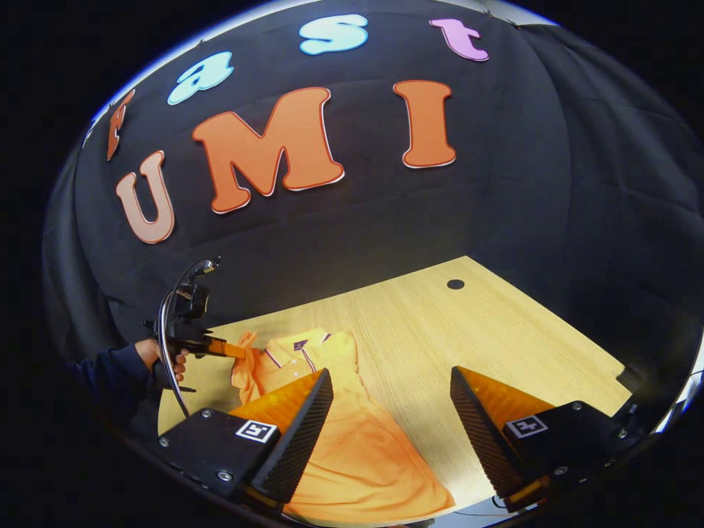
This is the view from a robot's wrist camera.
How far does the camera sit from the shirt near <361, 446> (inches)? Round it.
Around 10 inches.
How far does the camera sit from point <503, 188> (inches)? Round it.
Around 23 inches.
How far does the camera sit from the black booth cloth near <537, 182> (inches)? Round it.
Around 21 inches.
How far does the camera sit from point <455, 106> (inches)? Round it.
Around 17 inches.
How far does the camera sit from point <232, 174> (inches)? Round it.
Around 18 inches.
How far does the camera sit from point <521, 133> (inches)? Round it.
Around 18 inches.
